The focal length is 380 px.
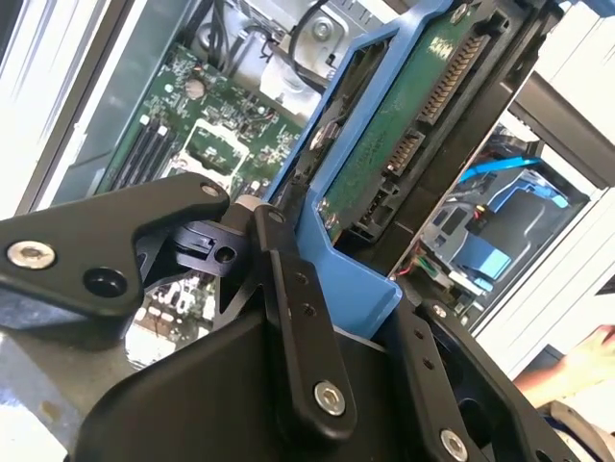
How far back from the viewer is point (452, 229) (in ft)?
1.291

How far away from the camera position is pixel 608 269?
61.7 centimetres

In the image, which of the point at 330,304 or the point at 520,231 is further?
the point at 520,231

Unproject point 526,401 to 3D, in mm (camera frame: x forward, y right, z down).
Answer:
(95, 55, 43)

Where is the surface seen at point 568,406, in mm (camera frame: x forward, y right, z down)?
(1030, 718, 485)

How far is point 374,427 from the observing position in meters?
0.076

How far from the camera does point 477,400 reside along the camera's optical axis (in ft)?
0.327

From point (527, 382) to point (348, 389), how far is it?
100.4 centimetres

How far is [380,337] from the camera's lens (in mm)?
111

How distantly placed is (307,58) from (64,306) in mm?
332

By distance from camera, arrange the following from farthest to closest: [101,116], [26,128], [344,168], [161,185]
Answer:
[26,128], [101,116], [344,168], [161,185]

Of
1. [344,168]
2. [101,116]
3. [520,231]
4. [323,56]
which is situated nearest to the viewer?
[344,168]

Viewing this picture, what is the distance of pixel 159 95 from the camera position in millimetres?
424

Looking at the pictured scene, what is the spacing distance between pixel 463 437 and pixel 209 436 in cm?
5.0

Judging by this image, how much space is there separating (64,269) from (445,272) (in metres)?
0.437

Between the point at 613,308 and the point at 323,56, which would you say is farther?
the point at 613,308

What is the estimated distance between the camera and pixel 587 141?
1.080 feet

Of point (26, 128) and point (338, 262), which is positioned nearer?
point (338, 262)

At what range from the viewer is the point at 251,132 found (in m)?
0.445

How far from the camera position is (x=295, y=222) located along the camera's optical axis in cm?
14.1

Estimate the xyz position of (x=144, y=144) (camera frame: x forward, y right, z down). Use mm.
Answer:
(434, -185, -97)

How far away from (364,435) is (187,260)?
0.064 metres

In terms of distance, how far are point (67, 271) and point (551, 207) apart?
0.435 meters
